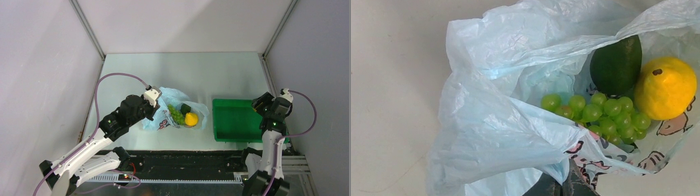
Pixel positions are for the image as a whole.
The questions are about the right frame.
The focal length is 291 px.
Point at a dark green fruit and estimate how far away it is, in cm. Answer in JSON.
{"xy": [616, 65], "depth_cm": 31.3}
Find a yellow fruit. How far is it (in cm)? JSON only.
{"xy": [664, 88], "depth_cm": 30.5}
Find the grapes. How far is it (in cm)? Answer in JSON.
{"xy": [603, 114], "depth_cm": 31.6}
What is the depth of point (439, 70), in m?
0.411
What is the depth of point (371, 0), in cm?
45.0
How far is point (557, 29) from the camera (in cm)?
25.4
